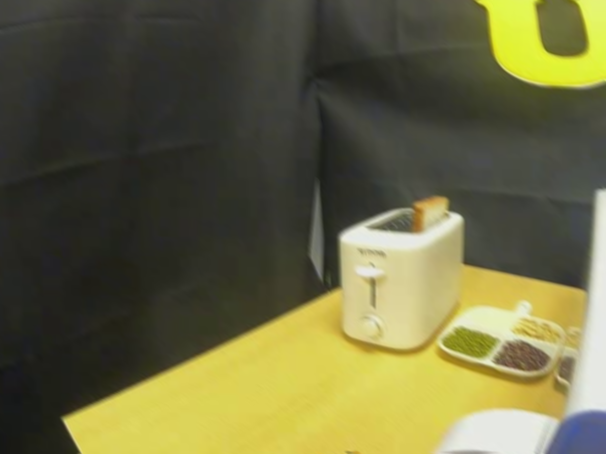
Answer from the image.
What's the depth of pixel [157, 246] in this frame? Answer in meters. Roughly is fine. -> 0.79
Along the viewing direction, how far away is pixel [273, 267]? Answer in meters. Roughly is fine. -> 1.01
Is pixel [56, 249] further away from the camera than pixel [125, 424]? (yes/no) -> Yes.
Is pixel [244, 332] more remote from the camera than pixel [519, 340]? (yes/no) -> Yes.
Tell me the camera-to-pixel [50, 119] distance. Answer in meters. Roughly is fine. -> 0.60
